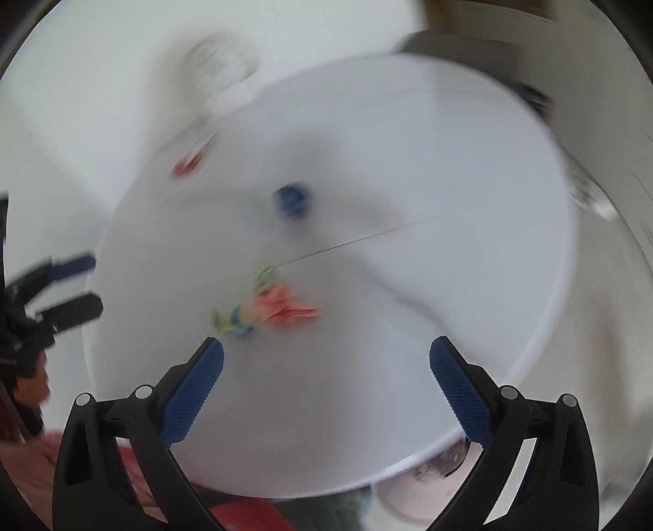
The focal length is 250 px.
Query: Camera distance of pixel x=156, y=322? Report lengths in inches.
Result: 11.7 in
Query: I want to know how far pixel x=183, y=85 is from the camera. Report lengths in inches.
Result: 23.5 in
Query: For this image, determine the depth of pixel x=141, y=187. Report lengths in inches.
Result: 24.8 in
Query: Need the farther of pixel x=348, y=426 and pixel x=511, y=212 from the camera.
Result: Pixel x=511, y=212
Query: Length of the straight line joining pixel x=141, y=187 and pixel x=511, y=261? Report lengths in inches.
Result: 36.7 in
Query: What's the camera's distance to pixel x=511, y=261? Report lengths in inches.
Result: 7.6 in
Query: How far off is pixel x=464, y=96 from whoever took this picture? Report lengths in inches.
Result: 13.9 in
